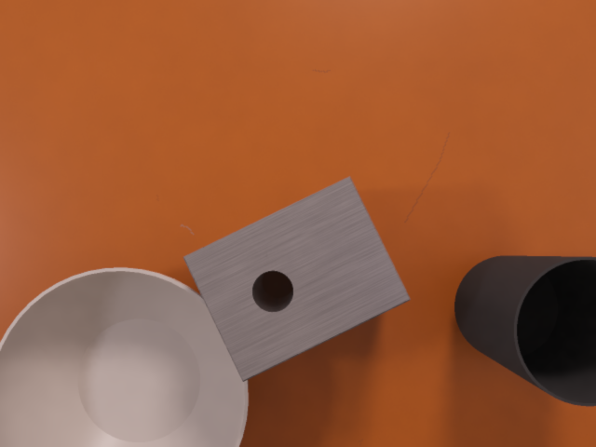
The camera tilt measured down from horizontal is 88°.
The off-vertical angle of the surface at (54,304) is 24°.
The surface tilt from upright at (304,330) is 90°.
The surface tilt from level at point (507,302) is 89°.
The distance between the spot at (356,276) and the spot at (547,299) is 5 inches.
